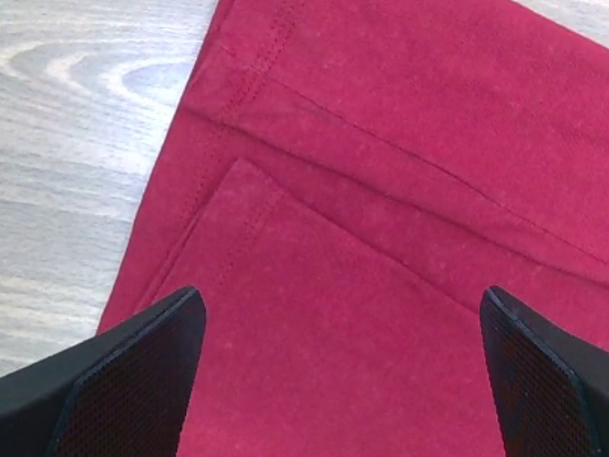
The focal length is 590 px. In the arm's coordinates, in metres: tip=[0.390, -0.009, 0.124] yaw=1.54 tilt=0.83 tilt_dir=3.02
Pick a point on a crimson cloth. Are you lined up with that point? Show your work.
Crimson cloth: at (394, 143)
Spot straight below the gripper: (323, 256)
Gap right in the image ≈ 0.031 m
Gap up in the image ≈ 0.048 m
Image right, in the arm's axes = (cos(yaw), sin(yaw)) = (cos(1.54), sin(1.54)) = (0.031, 1.000)
Image up, in the arm's axes = (-sin(yaw), cos(yaw)) = (-1.000, 0.031)
Move = gap right * image right + gap up * image up = 0.031 * (0.031, 1.000) + 0.048 * (-1.000, 0.031) = (-0.047, 0.032) m
Target = tip + move = (0.390, -0.009) + (-0.047, 0.032) = (0.343, 0.023) m
Distance to move = sqrt((-0.047)^2 + 0.032^2) = 0.057 m
Lined up (within 0.02 m)? 0.057 >= 0.02, so no
